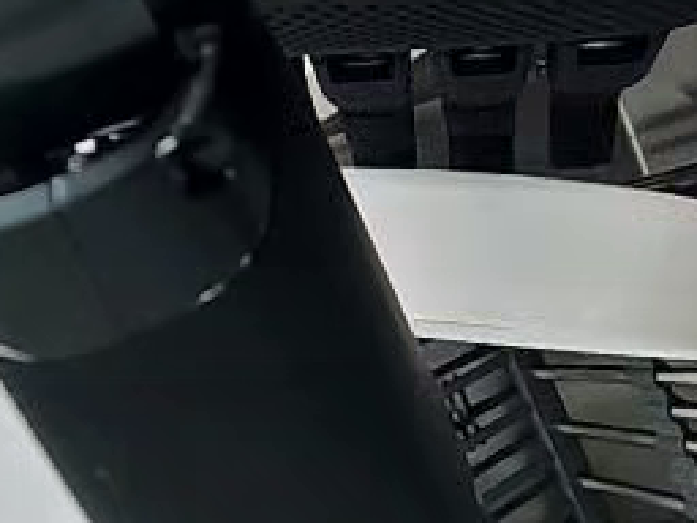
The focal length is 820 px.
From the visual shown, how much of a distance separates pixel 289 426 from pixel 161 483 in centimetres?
1.0

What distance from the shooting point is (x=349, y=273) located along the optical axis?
0.061 m

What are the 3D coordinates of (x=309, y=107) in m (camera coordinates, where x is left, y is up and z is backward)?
(0.003, 0.012, -0.063)

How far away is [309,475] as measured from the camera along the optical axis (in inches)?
2.45

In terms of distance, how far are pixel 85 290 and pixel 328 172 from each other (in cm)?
1.9

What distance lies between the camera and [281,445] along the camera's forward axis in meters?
0.061

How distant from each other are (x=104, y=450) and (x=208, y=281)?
0.015 metres

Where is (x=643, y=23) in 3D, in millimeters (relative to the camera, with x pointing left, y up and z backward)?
(-32, 26, -88)

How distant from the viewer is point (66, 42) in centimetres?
5.3

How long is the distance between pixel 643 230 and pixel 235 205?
137 mm

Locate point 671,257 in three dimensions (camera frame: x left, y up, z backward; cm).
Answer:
(-7.0, 0.1, -17.7)

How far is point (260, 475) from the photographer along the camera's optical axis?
0.061 meters

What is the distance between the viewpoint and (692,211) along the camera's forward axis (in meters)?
0.170

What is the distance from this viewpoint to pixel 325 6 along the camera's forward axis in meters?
0.080

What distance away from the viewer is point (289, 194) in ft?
0.187

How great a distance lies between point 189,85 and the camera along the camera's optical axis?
0.054 m
